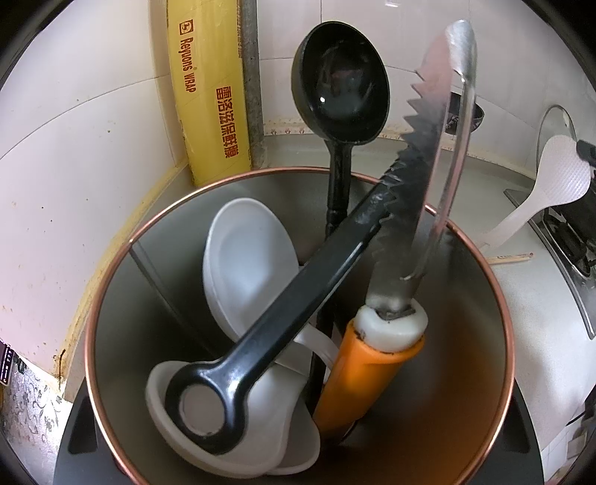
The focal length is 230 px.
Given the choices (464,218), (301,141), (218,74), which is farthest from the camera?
(301,141)

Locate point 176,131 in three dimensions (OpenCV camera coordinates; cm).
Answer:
(-18.4, -18.9, 26.8)

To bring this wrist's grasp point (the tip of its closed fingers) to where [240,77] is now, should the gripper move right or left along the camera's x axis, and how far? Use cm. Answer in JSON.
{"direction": "left", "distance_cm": 8.1}

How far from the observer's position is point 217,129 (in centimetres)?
26.1

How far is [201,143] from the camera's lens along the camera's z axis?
0.264 m

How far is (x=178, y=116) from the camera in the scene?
231 mm

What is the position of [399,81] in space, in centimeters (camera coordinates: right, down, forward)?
(20.6, -35.7, 32.6)

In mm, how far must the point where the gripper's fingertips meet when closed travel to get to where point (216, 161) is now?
263

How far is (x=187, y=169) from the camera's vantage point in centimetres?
31.4

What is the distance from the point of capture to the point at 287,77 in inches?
13.10

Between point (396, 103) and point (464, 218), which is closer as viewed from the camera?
point (464, 218)

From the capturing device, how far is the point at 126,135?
0.176 metres

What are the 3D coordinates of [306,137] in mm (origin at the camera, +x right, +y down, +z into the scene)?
(16, -242, 418)

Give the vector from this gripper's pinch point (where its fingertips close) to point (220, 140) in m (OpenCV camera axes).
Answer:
(-0.109, -0.198, 0.146)

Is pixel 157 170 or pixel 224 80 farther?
pixel 157 170

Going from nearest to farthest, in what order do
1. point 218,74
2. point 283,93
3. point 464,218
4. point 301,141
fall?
point 218,74 < point 464,218 < point 283,93 < point 301,141

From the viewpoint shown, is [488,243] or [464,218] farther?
[464,218]

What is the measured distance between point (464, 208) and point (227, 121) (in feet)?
1.300

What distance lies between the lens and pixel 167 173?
0.276 metres

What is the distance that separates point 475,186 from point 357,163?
10.66 inches

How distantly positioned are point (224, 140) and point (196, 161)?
0.050 m

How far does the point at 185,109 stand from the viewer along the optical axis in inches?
8.71

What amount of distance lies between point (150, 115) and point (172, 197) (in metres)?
0.129

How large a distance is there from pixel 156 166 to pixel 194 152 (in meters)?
0.058

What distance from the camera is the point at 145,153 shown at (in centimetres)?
22.0

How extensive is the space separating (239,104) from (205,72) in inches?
2.98
